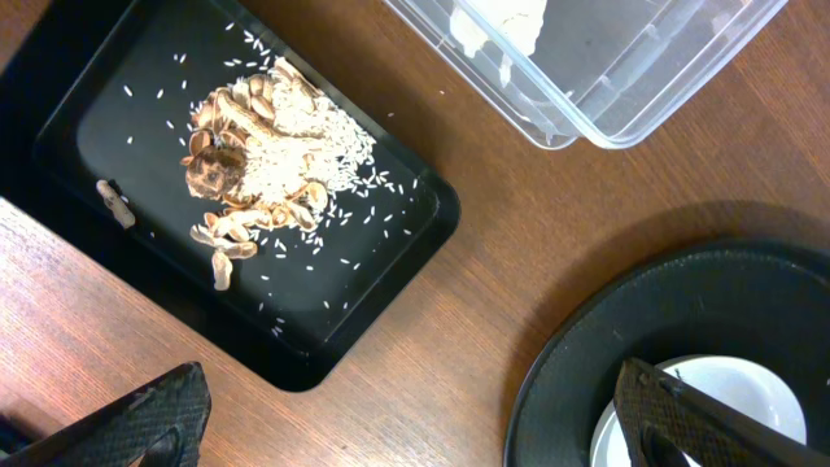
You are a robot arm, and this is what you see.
(1) How do I reposition the tool tip sideways and up or down so it's aimed at the shallow black tray at (x=105, y=78) in metres? Return JSON. Use signs: + is right and up.
Solution: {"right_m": -0.21, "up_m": 0.04}
(2) Quick check: fingertips to the food scraps at (x=266, y=149), along the approach axis, how far in metres? Return JSON.
Solution: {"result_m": 0.22}
(3) What is the forward (approach-axis) distance from the jaw tips to the shallow black tray at (x=105, y=78) in metres? Return JSON.
Solution: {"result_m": 0.23}
(4) I need to line up with the food scraps at (x=266, y=149). How far sideways in metres? Return JSON. Use signs: + is right.
Solution: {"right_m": -0.11}
